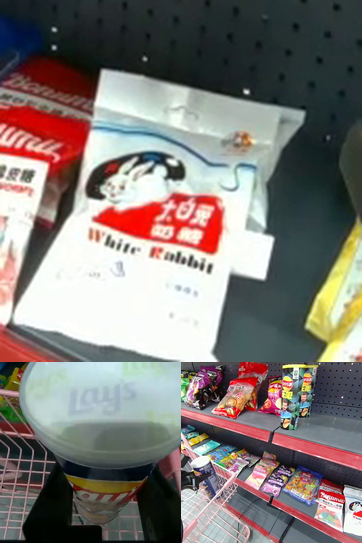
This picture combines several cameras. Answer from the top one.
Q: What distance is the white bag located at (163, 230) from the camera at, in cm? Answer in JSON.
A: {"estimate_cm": 49.6}
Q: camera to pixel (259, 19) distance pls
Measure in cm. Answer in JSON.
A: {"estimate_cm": 58.9}
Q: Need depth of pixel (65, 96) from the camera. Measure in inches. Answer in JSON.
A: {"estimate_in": 24.7}
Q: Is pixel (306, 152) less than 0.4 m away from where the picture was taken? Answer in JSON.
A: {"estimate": false}
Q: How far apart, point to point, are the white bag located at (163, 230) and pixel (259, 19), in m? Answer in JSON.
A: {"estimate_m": 0.206}
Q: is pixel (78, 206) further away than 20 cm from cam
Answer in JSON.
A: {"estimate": true}
